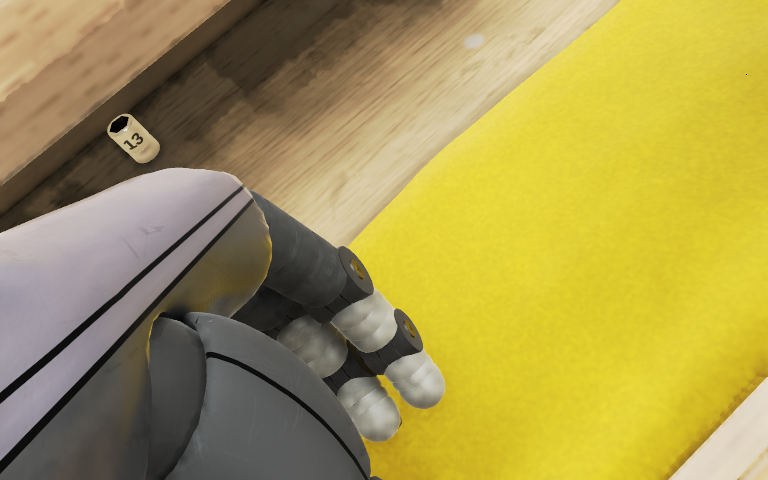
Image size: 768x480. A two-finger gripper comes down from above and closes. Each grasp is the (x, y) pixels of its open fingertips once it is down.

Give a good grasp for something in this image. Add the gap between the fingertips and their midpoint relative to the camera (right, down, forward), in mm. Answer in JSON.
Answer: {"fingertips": [[118, 168], [166, 125]], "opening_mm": 41, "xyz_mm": [-156, -60, 389]}

